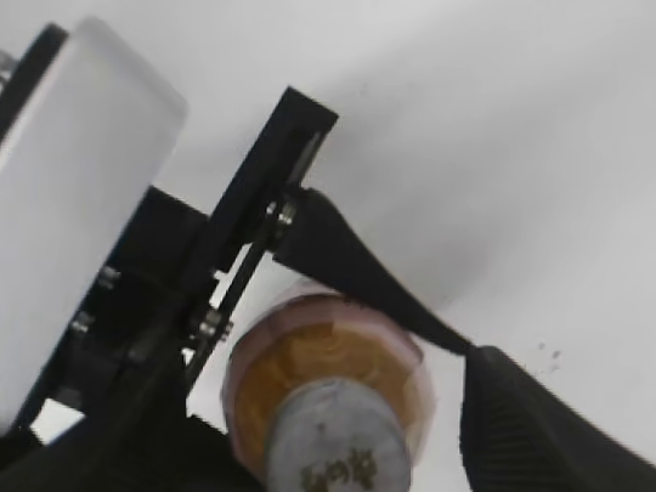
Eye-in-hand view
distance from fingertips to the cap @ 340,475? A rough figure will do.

About 16 mm.

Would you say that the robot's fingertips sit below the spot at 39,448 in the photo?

No.

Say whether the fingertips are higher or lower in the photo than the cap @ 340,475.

Higher.

